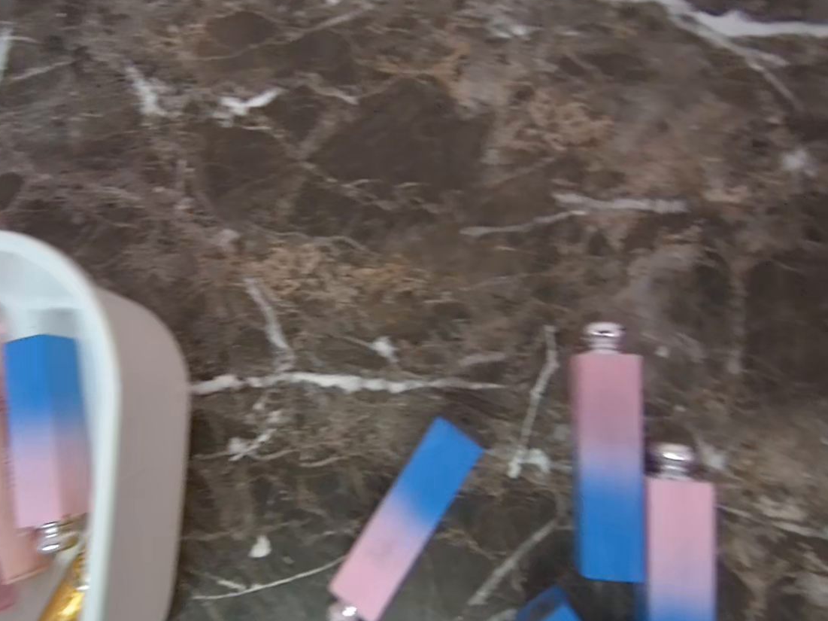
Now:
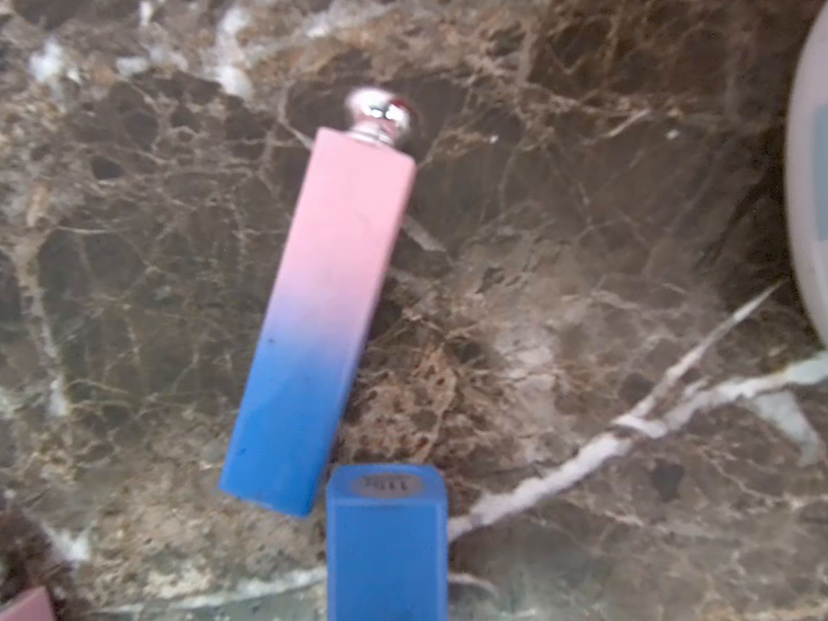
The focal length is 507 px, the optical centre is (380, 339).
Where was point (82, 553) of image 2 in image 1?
[718, 464]
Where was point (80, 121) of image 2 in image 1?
[805, 201]
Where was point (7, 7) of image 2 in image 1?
[778, 120]
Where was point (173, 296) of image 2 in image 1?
out of view
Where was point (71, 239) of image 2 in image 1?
[776, 269]
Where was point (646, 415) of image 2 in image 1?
out of view
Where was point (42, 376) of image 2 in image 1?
[727, 344]
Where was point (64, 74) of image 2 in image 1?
[803, 170]
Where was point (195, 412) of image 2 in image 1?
out of view
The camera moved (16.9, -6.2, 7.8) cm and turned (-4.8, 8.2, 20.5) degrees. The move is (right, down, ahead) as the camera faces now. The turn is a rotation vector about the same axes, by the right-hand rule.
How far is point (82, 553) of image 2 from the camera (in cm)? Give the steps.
Match in image 1: (718, 464)
Lens distortion: small, but non-square pixels can throw off triangulation
Estimated depth ≈ 12.1 cm
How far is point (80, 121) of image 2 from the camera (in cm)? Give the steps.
Match in image 1: (805, 201)
Lens distortion: small, but non-square pixels can throw off triangulation
Estimated depth ≈ 11.9 cm
